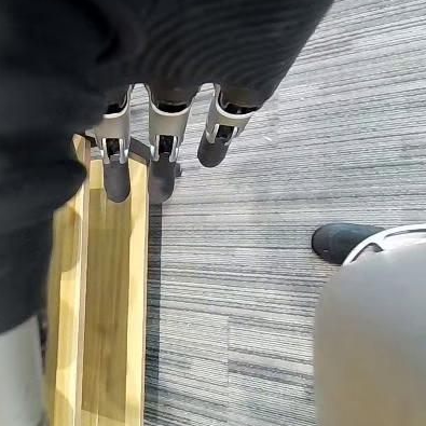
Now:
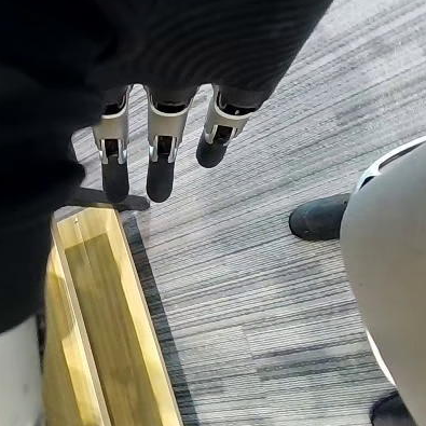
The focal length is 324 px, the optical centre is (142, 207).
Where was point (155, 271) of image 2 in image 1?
[165, 239]
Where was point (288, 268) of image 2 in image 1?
[294, 279]
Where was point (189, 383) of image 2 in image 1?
[161, 350]
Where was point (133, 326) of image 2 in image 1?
[127, 282]
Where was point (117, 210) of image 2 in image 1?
[147, 169]
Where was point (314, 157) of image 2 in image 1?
[363, 181]
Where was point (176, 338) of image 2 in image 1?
[163, 307]
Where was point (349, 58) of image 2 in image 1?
out of view
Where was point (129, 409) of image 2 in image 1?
[100, 354]
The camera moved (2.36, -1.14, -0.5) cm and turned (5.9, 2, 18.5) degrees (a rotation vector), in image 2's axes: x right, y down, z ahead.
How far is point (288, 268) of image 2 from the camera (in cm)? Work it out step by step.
Match in image 1: (294, 279)
Lens distortion: small
Without the rotation = (294, 279) rotated by (-5.9, -2, -18.5) degrees = (304, 262)
Shift in x = 304 - 288 = 16 px
Pixels from centre = 304 - 142 = 162 px
Depth = (focal length * move right - pixels from centre * move ahead) / shift = (324 * 2.36 - 162 * (-0.5)) / 16 = (764.64 - (-81)) / 16 = 845.64 / 16 = 52.9 cm
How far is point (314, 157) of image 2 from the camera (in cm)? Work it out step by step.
Match in image 1: (363, 181)
Lens distortion: small
Without the rotation = (363, 181) rotated by (-5.9, -2, -18.5) degrees = (331, 150)
Shift in x = 331 - 314 = 17 px
Pixels from centre = 331 - 142 = 189 px
Depth = (focal length * move right - pixels from centre * move ahead) / shift = (324 * 2.36 - 189 * (-0.5)) / 17 = (764.64 - (-94.5)) / 17 = 859.14 / 17 = 50.5 cm
